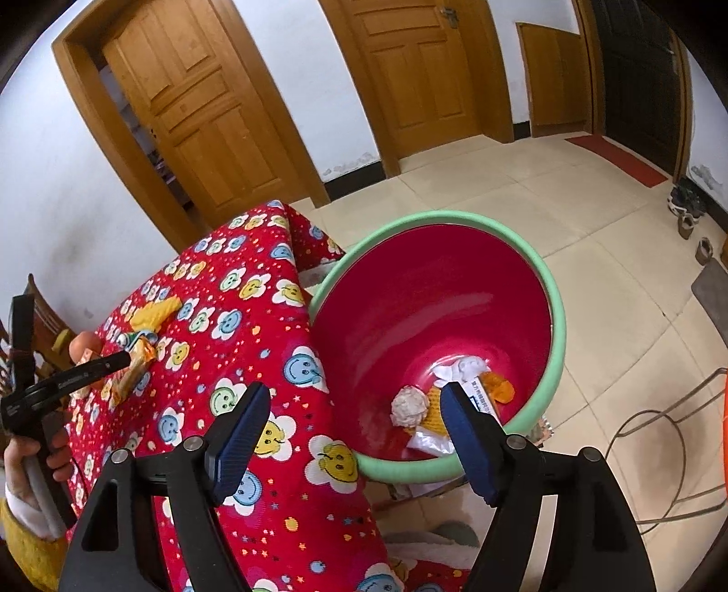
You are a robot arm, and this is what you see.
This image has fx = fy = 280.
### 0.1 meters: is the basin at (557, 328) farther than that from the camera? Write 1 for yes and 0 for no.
1

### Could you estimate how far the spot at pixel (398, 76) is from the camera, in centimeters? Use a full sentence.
The depth of the spot at pixel (398, 76) is 121.7 centimeters.

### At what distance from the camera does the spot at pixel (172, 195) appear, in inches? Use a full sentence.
The spot at pixel (172, 195) is at a depth of 53.8 inches.

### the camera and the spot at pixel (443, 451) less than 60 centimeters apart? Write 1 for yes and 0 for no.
1

